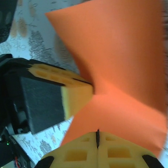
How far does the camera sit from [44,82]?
0.380 ft

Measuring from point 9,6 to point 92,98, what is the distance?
0.365 ft

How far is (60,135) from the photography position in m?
0.23

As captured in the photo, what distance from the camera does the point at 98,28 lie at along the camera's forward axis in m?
0.12

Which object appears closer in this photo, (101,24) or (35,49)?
(101,24)

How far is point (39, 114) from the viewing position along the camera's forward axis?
0.13 m

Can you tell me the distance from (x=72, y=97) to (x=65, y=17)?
0.261ft

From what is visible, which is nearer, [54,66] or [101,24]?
[101,24]

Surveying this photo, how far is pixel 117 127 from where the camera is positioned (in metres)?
0.14

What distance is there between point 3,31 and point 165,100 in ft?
0.47

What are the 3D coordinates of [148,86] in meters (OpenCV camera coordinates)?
(0.051, 0.002, 0.108)

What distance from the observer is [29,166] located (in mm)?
403

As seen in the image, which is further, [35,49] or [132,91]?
[35,49]

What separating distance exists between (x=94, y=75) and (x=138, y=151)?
0.299 feet

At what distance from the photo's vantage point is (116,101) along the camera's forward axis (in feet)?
0.44

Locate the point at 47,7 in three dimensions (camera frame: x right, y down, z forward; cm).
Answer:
(-4.4, -9.2, 17.4)

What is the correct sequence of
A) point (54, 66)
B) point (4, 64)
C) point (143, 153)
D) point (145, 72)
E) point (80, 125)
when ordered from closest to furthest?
1. point (143, 153)
2. point (145, 72)
3. point (4, 64)
4. point (54, 66)
5. point (80, 125)

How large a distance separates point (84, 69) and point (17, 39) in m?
0.17

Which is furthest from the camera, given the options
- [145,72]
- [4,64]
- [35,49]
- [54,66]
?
[35,49]

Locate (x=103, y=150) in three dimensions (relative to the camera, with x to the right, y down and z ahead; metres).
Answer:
(0.009, 0.031, 0.066)

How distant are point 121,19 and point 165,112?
0.263 feet

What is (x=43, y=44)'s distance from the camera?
0.20 m

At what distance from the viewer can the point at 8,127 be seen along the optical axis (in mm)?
136
